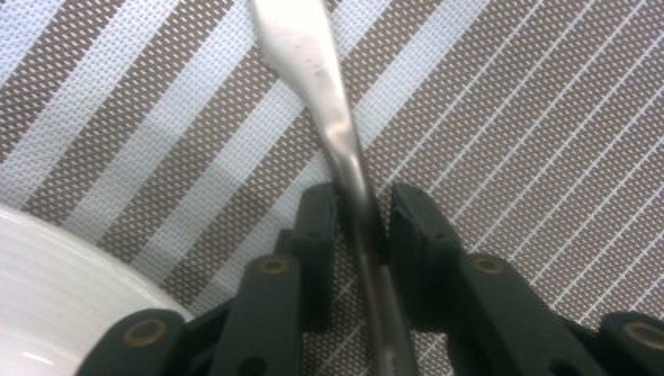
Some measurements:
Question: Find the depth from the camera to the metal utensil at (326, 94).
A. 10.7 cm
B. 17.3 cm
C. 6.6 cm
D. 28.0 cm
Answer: A

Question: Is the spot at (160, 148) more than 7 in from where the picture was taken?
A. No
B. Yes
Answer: A

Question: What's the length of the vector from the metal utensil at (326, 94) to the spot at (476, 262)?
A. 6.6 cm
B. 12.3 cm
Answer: A

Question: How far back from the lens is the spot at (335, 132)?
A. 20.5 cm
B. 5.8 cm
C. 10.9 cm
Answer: C

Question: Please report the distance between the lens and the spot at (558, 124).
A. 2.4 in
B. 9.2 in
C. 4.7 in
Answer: C

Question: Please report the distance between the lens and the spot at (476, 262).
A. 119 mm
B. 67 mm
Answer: B

